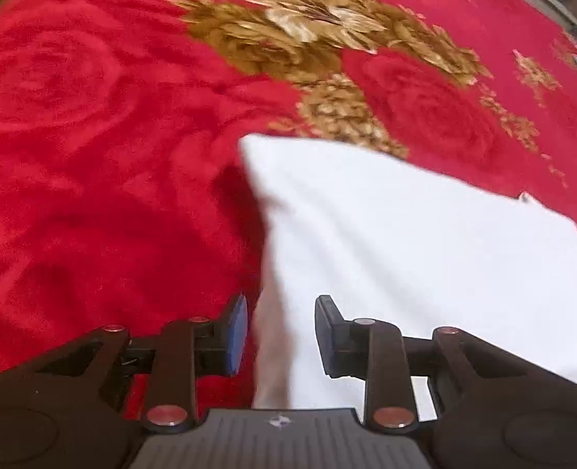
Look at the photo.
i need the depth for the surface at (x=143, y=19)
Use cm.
Maybe 34.2 cm.
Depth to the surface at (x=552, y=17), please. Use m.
Depth: 1.648 m.
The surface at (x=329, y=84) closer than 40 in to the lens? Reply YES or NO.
YES
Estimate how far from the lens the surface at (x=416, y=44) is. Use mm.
Its depth is about 529 mm.
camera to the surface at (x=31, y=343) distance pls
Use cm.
18.6 cm from the camera.
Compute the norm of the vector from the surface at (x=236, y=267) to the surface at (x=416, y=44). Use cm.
~48.1 cm
